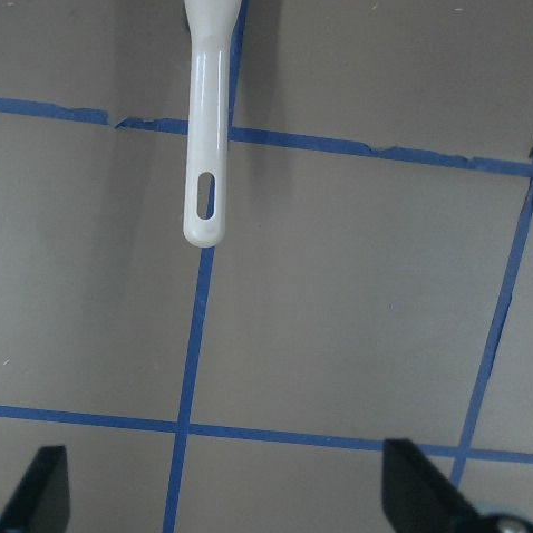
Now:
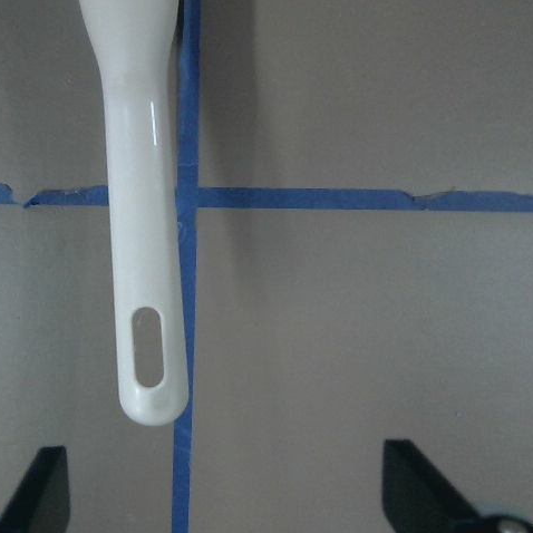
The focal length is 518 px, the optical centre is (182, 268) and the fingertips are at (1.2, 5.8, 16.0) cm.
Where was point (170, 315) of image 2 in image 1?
[220, 179]
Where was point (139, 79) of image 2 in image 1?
[215, 42]
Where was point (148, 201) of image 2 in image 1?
[214, 113]
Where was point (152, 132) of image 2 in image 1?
[219, 74]
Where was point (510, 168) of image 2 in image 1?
[434, 136]
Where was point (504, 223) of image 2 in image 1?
[428, 172]
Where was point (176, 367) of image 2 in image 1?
[221, 210]
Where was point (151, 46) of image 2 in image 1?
[224, 24]
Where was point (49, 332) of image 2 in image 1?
[118, 218]
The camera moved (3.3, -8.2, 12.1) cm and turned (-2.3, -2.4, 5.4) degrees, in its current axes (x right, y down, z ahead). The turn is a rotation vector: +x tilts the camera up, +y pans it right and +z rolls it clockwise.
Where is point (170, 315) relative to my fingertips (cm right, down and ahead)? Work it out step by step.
In image 1: (220, 179)
Lens distortion: small
With the camera's turn undone = (220, 179) rotated by (2.3, 2.4, -5.4) degrees = (233, 153)
Disparity in y = 153 − 315 = -162 px
Pixels from centre = 153 − 268 = -115 px
Depth = (focal length × move down − pixels from centre × move ahead) ÷ disparity = (518 × (-8.2) − (-115) × 12.1) ÷ (-162) = (-4247.6 − (-1391.5)) ÷ (-162) = -2856.1 ÷ (-162) = 17.6 cm
Right of the camera = (x − centre x) × depth ÷ focal length = (170 − 182) × 17.6 ÷ 518 = -0.4 cm
Down from the camera = (y − centre y) × depth ÷ focal length = (315 − 268) × 17.6 ÷ 518 = 1.6 cm
Offset = (right, down, depth) − fingertips = (-0.4, 1.6, 17.6) − (1.2, 5.8, 16.0) = (-1.6, -4.2, 1.6) cm
Would closing now pinch that exact spot? no
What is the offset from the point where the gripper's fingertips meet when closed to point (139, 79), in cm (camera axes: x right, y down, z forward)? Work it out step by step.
In image 1: (215, 42)
Lens distortion: small
With the camera's turn undone = (215, 42) rotated by (2.3, 2.4, -5.4) degrees = (215, 13)
Disparity in x = 215 − 139 = 76 px
Pixels from centre = 215 − 182 = 33 px
Depth = (focal length × move right − pixels from centre × move ahead) ÷ disparity = (518 × 3.3 − 33 × 12.1) ÷ 76 = (1709.4 − 399.3) ÷ 76 = 1310.1 ÷ 76 = 17.2 cm
Right of the camera = (x − centre x) × depth ÷ focal length = (139 − 182) × 17.2 ÷ 518 = -1.4 cm
Down from the camera = (y − centre y) × depth ÷ focal length = (79 − 268) × 17.2 ÷ 518 = -6.3 cm
Offset = (right, down, depth) − fingertips = (-1.4, -6.3, 17.2) − (1.2, 5.8, 16.0) = (-2.6, -12.1, 1.2) cm
Would closing now pinch that exact spot? no
